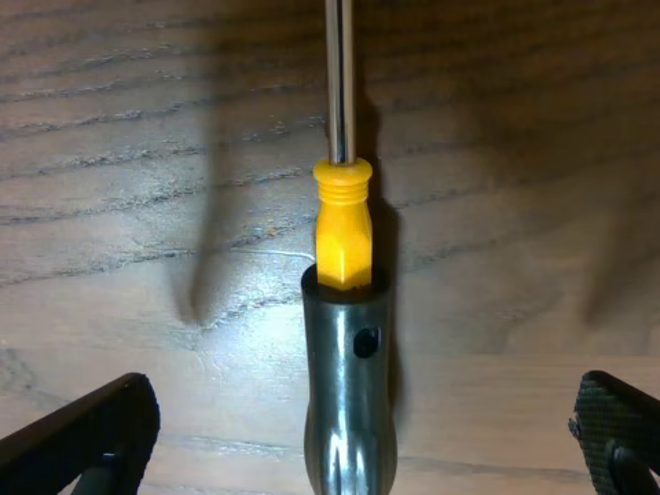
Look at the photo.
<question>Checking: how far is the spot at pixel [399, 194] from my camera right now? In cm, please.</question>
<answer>Approx. 9.0 cm</answer>
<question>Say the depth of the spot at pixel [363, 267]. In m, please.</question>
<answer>Approx. 0.085 m</answer>
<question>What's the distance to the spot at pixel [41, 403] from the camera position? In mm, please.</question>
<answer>Approx. 128 mm</answer>
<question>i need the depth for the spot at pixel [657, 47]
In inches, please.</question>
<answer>Approx. 2.9 in</answer>
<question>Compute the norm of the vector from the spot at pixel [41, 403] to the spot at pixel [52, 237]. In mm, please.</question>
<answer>Approx. 56 mm</answer>
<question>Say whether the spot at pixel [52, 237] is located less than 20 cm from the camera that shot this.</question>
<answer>Yes</answer>
